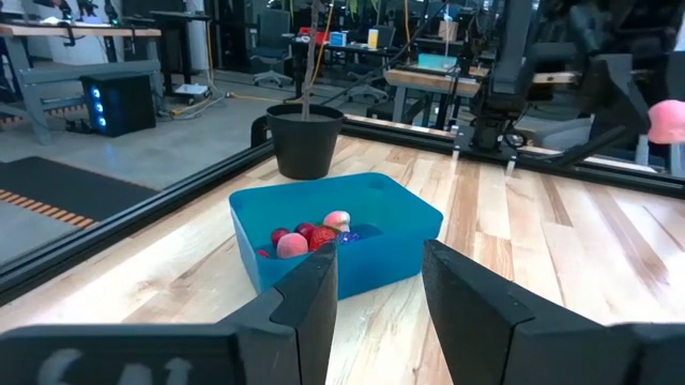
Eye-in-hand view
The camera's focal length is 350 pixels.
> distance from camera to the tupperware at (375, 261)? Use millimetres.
313 millimetres
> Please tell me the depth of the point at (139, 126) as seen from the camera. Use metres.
3.277 metres
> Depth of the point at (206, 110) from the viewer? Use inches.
161.1 inches
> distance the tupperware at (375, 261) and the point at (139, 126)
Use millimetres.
3644 millimetres
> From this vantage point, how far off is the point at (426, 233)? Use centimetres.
33.1 centimetres
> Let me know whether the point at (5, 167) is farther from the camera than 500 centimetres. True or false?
false
